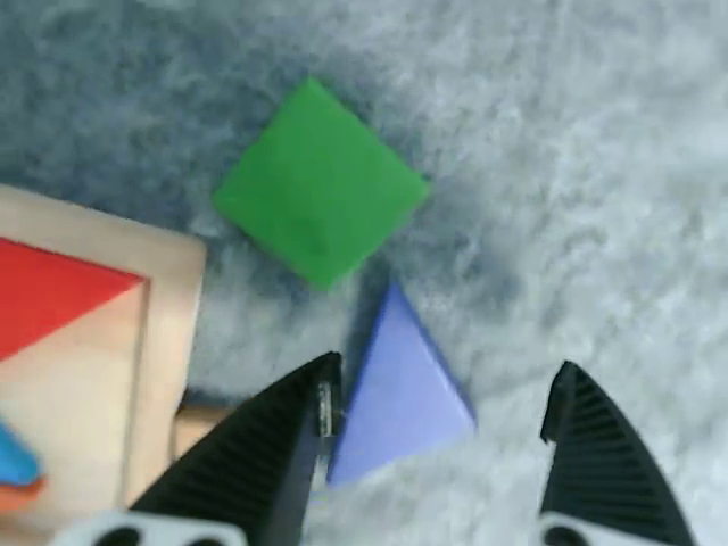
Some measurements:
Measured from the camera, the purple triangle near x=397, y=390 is 13.7 centimeters away.
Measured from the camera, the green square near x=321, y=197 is 11.3 centimeters away.
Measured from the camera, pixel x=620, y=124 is 11.5 centimeters away.
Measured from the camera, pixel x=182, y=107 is 11.6 centimeters away.
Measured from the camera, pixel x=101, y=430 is 14.5 centimeters away.
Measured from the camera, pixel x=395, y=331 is 13.1 centimeters away.
